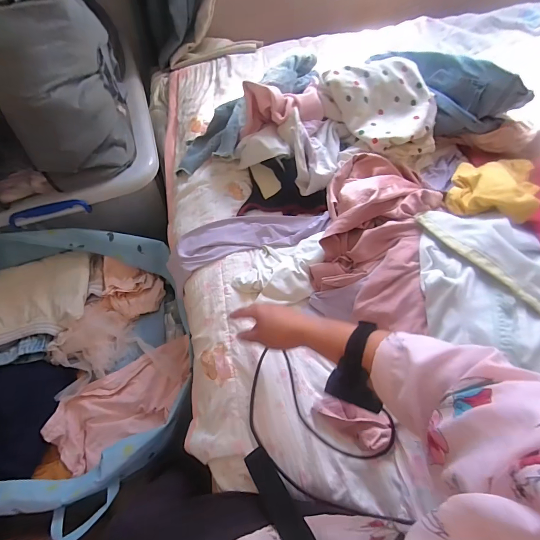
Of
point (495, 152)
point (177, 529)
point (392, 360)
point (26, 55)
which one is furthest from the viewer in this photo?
point (495, 152)

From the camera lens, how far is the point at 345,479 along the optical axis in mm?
487

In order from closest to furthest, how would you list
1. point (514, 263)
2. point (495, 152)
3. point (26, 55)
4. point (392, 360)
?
point (392, 360)
point (514, 263)
point (26, 55)
point (495, 152)

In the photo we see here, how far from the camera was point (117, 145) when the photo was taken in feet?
2.688

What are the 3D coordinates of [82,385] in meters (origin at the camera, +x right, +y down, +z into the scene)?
(-0.420, 0.259, 0.761)

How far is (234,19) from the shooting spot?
1303mm

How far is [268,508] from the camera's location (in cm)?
42.6

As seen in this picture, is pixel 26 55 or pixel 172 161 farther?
pixel 172 161

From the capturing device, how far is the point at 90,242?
858mm

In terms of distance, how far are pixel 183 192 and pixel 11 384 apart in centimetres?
58.7

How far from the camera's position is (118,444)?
0.638m

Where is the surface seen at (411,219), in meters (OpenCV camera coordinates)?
(0.252, -0.089, 0.605)

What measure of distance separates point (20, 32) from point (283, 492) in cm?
80.2

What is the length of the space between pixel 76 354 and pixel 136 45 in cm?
101.0

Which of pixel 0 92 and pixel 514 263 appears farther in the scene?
pixel 0 92

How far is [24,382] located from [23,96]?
60.9cm

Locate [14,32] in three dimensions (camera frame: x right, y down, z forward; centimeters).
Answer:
(-41.1, -38.2, 54.6)

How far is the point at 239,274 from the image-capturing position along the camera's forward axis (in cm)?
62.6

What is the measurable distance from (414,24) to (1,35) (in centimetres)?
111.9

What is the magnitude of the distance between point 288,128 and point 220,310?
401 millimetres

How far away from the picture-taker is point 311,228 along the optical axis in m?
0.671

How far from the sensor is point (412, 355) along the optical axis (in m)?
0.324

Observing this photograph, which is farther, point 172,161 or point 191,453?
point 172,161
